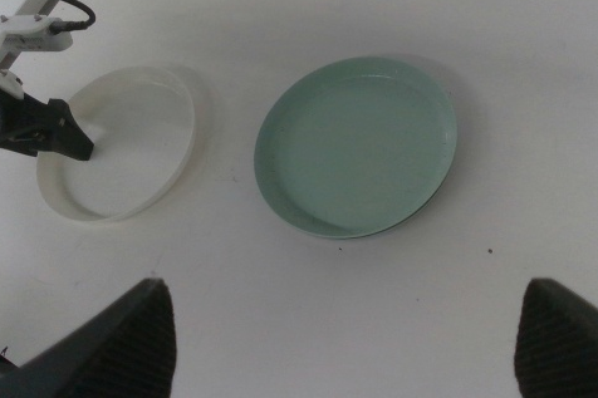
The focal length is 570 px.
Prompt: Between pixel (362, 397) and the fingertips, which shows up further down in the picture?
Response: In the picture, pixel (362, 397) appears further down.

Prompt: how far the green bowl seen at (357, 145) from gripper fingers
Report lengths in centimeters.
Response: Close to 41.2cm.

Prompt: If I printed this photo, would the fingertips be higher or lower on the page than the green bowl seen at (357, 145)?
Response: The fingertips are lower in the photo.

